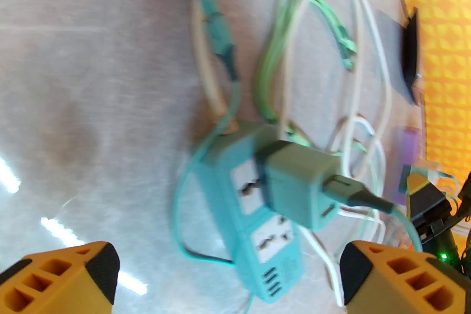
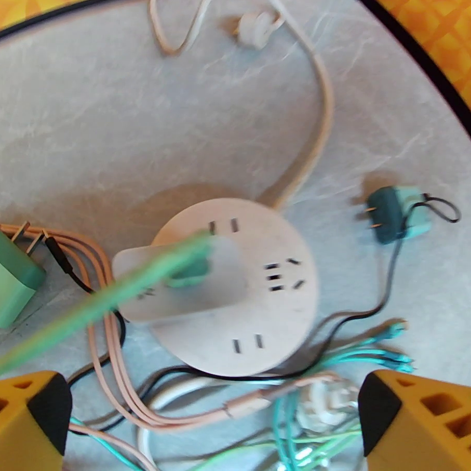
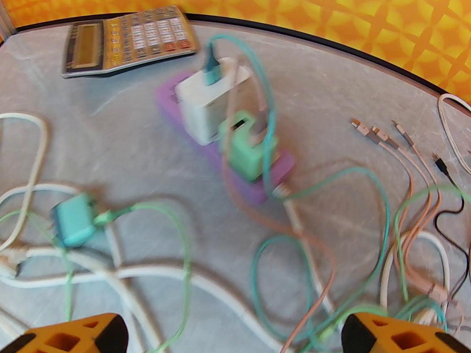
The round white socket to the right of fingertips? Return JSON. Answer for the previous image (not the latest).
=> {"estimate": true}
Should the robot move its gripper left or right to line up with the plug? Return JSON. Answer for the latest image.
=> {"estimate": "left"}
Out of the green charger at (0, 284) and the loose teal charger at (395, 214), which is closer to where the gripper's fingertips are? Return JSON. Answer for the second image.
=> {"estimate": "green charger"}
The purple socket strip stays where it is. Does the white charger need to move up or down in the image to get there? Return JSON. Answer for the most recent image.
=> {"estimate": "down"}
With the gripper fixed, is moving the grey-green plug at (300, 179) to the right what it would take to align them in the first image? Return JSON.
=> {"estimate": false}
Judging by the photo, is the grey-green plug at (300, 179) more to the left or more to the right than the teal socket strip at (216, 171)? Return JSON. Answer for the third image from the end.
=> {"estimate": "right"}
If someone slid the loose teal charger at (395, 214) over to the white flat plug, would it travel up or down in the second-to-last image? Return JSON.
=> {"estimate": "down"}
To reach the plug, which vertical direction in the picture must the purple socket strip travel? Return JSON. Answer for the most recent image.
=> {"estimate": "up"}
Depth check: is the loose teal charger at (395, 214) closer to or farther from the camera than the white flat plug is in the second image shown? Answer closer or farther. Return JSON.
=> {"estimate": "farther"}
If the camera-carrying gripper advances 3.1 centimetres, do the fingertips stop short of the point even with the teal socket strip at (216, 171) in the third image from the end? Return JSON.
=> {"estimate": true}
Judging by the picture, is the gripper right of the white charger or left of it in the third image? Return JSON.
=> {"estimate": "right"}
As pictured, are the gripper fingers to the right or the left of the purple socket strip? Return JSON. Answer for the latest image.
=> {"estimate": "left"}
